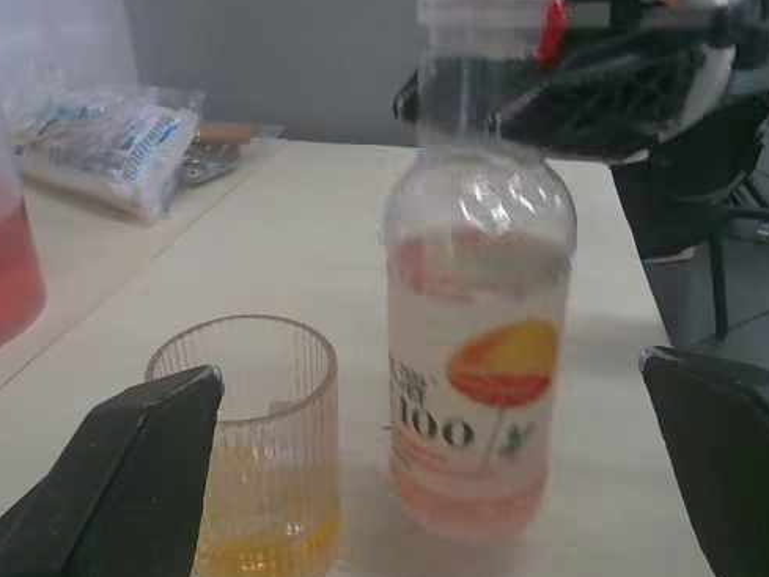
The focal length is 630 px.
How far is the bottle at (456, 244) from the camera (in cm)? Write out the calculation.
Actual size ≈ 5.9 cm
Endpoints: (386, 244), (574, 244)
Size in pixels = 574 - 386 = 188 px
Distance from the camera = focal length · actual size / size in pixels = 630 · 5.9 / 188 = 19.8 cm
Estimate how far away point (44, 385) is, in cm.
36.6
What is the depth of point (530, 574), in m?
0.254
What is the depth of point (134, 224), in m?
0.560
